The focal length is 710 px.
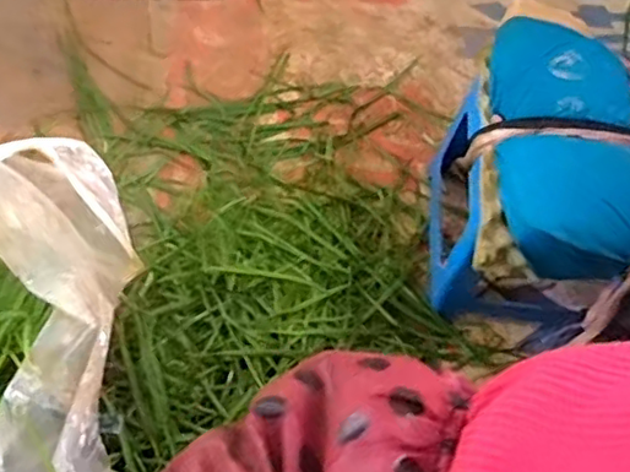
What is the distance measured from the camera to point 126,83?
1165 millimetres

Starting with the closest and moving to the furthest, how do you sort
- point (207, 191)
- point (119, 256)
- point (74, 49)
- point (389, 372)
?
point (389, 372) < point (119, 256) < point (207, 191) < point (74, 49)

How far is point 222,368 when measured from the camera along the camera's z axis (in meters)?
0.862

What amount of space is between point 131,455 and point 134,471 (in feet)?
0.057

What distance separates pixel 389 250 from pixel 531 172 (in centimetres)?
29.7

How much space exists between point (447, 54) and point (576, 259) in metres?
0.600

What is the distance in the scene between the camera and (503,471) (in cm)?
19.7

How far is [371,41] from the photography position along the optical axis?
4.128 ft

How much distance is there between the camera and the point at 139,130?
1115 mm

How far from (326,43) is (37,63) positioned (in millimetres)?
493

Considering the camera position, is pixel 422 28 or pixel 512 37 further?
pixel 422 28

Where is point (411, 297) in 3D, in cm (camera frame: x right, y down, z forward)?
(13.2, 8.4, 99.7)

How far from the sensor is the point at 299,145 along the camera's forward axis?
3.700 feet

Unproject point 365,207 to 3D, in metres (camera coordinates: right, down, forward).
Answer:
(0.074, -0.043, 1.058)

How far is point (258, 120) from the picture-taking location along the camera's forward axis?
1147 mm

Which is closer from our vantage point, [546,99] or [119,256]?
[119,256]

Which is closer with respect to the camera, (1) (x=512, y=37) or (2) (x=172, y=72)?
(1) (x=512, y=37)

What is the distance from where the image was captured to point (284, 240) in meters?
1.004

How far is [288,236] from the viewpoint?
1.011 metres

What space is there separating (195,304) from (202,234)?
0.121m

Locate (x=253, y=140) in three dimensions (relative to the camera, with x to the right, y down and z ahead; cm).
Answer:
(-10.0, -15.3, 112.9)

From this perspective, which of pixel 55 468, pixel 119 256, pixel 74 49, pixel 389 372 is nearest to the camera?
pixel 389 372

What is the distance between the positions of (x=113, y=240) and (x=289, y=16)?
752mm
